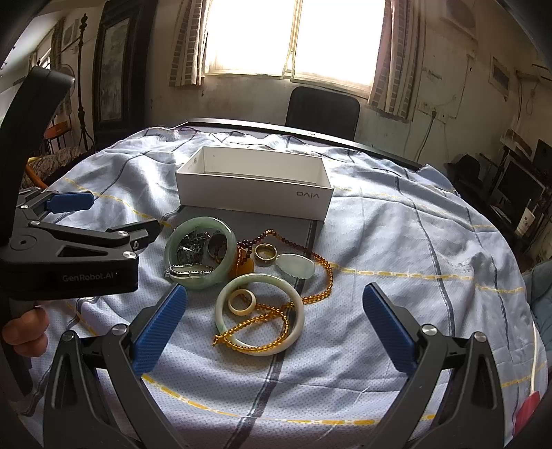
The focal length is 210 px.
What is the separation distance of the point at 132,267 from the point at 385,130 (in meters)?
1.452

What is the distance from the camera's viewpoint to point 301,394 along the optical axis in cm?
10.7

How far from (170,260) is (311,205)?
0.163 m

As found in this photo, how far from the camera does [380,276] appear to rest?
0.194 meters

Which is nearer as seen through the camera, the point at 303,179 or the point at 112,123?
the point at 303,179

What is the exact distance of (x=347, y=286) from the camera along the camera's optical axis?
18.5cm

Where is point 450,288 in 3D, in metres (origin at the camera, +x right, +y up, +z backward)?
(0.198, -0.070, -0.169)

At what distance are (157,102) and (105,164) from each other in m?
1.397

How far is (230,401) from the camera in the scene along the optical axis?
0.326 feet

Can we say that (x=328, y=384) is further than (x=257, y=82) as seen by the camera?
No

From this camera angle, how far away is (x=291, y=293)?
16.5 centimetres

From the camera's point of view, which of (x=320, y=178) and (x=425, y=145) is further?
(x=425, y=145)

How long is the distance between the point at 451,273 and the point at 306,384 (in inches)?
8.30

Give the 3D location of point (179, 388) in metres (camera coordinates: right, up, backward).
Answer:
(-0.062, -0.107, -0.099)

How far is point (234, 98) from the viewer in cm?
121.1

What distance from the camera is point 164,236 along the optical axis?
0.688 feet

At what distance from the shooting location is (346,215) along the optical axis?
0.269m

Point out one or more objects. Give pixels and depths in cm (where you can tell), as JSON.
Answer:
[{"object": "small cream ring", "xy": [242, 301]}, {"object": "paler bangle", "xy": [259, 318]}, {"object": "gold ring", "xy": [265, 255]}, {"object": "open white box", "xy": [253, 198], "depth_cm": 24.2}, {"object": "pale jade pendant", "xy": [297, 265], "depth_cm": 19.7}, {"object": "amber bead necklace", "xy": [276, 311]}]
